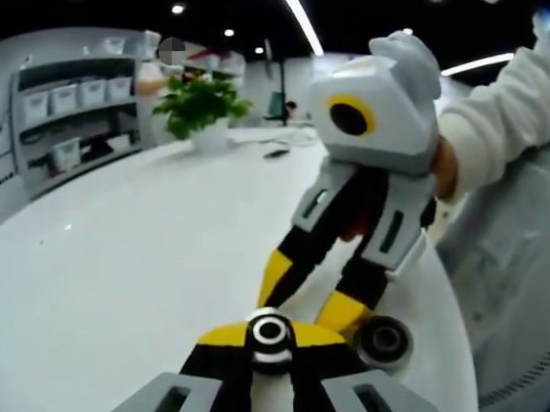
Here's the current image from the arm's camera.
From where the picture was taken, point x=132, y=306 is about 6 inches away.
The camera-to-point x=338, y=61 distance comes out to 158 inches.
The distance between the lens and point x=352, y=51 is 149 inches.
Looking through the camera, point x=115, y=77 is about 69 inches away.
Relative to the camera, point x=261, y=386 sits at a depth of 4 inches.
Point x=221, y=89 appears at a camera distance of 26 inches.
